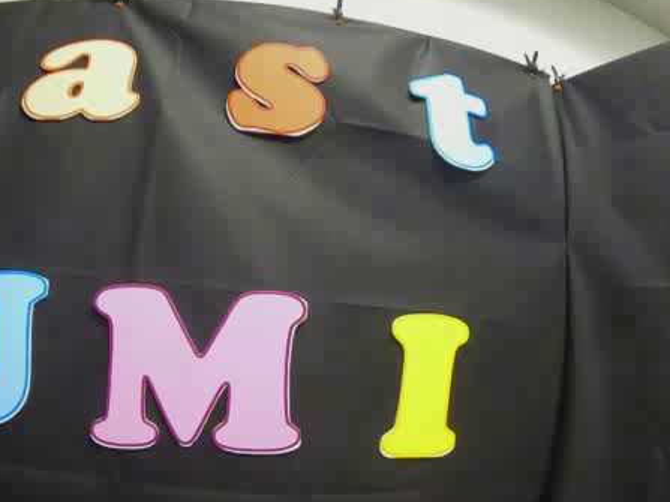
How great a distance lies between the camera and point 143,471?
0.697 m

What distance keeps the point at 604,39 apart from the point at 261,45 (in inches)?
47.31

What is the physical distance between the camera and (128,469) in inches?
27.19

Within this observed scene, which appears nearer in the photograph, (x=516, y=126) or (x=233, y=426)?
(x=233, y=426)

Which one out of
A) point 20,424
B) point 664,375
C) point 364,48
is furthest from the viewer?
point 364,48

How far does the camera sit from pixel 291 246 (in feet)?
2.842

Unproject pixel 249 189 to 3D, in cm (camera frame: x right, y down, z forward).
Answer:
(-15.1, -12.9, 87.0)

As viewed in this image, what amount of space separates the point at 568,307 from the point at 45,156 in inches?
44.85

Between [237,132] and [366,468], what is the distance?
750 millimetres

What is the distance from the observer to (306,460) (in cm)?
77.7

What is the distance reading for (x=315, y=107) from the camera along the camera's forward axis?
0.950 m

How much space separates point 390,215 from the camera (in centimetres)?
94.0

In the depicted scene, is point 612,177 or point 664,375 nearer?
point 664,375

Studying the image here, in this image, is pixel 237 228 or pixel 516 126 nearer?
pixel 237 228

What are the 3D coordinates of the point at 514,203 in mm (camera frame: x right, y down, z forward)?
(398, -132, 1041)

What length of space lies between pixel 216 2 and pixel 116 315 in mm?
807

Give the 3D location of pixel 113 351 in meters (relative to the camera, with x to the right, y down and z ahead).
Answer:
(-0.366, 0.183, 0.737)

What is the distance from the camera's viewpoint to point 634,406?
2.792 feet

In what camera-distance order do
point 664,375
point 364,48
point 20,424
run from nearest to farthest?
point 20,424
point 664,375
point 364,48

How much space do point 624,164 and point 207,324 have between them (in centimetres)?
101.8

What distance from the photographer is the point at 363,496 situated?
0.786 meters

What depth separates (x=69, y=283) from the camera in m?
0.747

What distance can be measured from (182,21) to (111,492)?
1.070 metres
